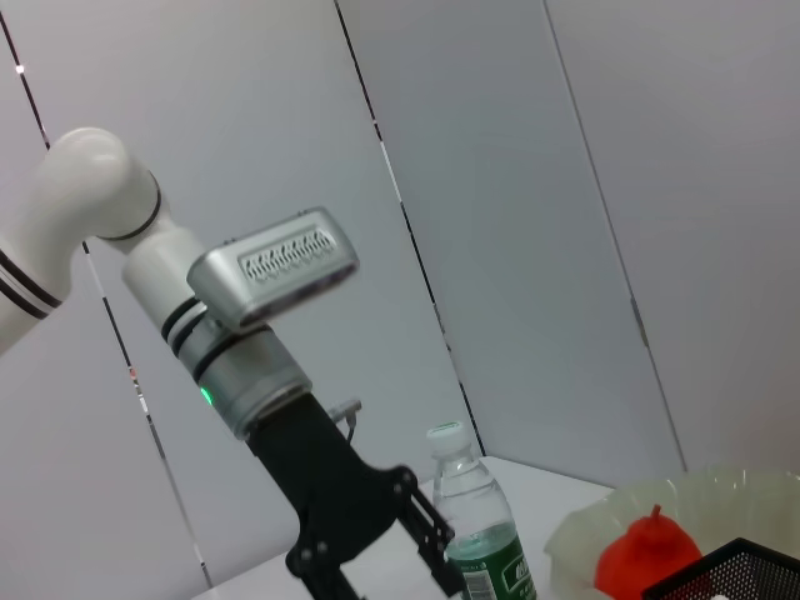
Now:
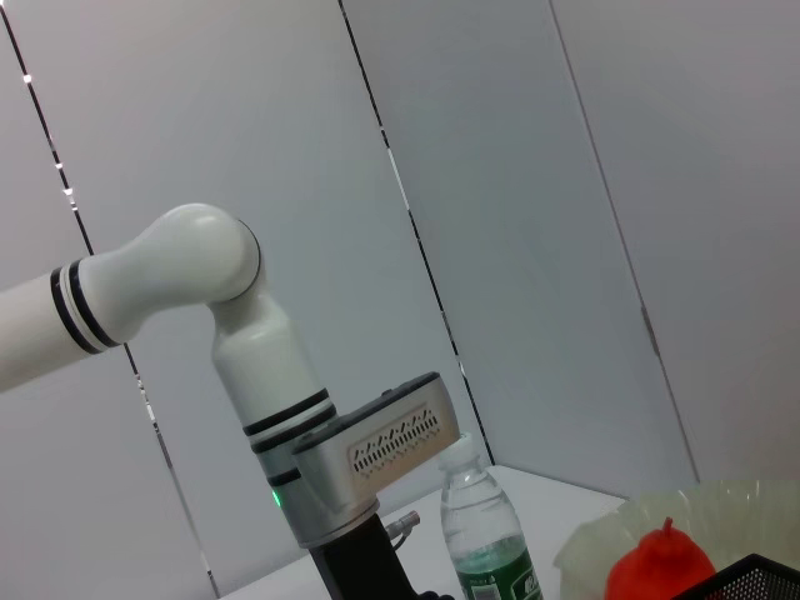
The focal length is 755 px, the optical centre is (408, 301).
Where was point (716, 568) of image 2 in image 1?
[703, 552]
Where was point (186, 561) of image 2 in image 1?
[180, 552]
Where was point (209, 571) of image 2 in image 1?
[202, 563]
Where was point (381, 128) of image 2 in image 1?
[374, 121]
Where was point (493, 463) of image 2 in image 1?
[484, 454]
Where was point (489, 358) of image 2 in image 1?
[480, 350]
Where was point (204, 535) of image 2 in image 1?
[197, 526]
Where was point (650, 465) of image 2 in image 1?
[639, 455]
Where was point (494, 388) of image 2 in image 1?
[485, 379]
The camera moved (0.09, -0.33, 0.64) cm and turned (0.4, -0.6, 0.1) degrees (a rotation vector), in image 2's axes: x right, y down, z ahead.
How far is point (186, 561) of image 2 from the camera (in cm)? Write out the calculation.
Same point in image 1: (180, 552)
Lens distortion: small
Corrected for the turn = (180, 552) rotated by (-0.4, 0.6, -0.1) degrees = (189, 557)
Shift in y = 557 - 561 = -4 px, too small to triangulate
Depth ~ 92.2 cm
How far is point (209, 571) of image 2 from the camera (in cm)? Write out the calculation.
Same point in image 1: (202, 563)
Lens distortion: small
Corrected for the turn = (202, 563) rotated by (-0.4, 0.6, -0.1) degrees = (210, 569)
Shift in y = 569 - 571 = -2 px, too small to triangulate
Depth ~ 93.4 cm
